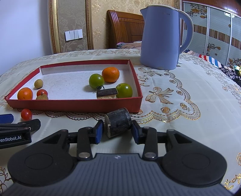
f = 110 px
Which of these two is further from the camera: the blue electric kettle located at [161, 39], the red cherry tomato located at [26, 114]?
=> blue electric kettle
Judging from the image, how far is the spot at pixel [56, 77] from the spot at pixel [180, 46]? I need it in cm. Digits only.
=> 46.8
In this picture, how far from the camera is the red box tray located at [75, 104]? I need it in cm. Digits only.
=> 17.6
Depth-wise, which is further back, the spot at pixel [56, 77] or the spot at pixel [148, 2]?
=> spot at pixel [148, 2]
